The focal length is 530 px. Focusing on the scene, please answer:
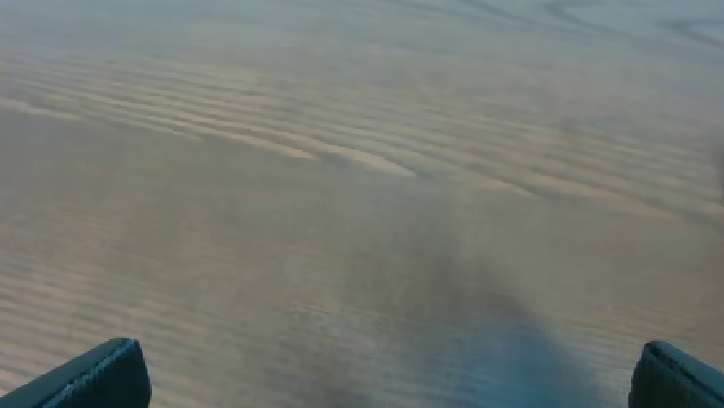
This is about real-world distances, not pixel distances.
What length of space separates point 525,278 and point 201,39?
0.309 m

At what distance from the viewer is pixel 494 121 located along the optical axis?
1.175 ft

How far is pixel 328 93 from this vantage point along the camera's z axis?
37.6 cm

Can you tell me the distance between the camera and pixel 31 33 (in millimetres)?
423

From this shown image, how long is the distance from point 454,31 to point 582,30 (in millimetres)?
116

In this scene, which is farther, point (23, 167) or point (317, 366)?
point (23, 167)

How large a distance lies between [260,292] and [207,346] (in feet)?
0.114

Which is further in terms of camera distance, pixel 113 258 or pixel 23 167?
pixel 23 167

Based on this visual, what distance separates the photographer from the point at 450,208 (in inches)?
12.00

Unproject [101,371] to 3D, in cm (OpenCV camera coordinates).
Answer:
(-4.0, 2.6, 8.5)

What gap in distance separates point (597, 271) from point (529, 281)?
39mm

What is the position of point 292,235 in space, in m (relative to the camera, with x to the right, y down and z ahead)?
(-0.037, 0.017, 0.289)

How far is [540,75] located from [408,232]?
19.2cm

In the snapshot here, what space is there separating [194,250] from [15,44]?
265 mm

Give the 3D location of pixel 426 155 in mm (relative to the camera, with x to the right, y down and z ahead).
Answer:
(41, -31, 334)

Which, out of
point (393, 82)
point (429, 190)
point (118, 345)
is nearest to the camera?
point (118, 345)

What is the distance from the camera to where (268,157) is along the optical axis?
33.0cm

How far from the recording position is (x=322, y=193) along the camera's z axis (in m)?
0.311

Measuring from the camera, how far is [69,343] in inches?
9.68

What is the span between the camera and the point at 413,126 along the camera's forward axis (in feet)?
1.160

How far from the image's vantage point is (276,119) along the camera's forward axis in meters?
0.355

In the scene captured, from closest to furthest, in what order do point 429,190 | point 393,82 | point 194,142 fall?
point 429,190, point 194,142, point 393,82
